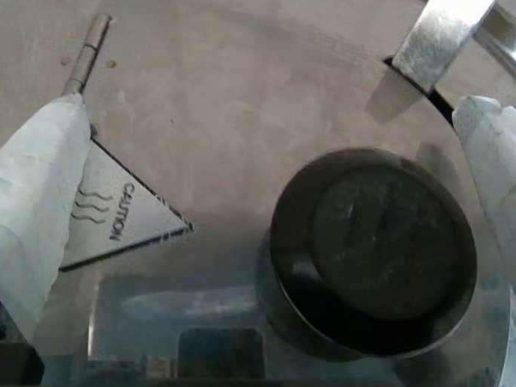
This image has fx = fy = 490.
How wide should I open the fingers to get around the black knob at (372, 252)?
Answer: 4.4 centimeters
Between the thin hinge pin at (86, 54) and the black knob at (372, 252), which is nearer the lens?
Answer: the black knob
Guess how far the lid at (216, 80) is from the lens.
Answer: 14.4 centimeters
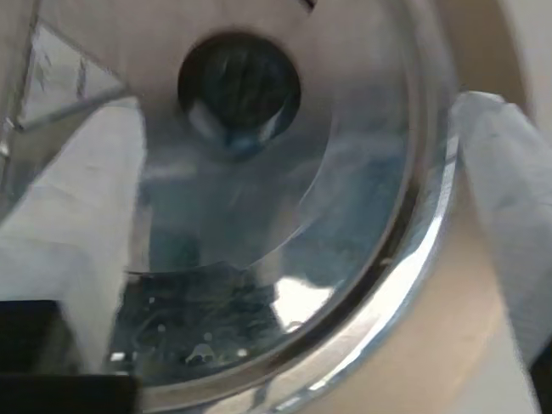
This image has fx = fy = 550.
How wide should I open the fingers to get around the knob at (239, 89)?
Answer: 4.3 centimeters
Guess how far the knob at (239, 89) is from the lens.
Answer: 19.6 centimeters
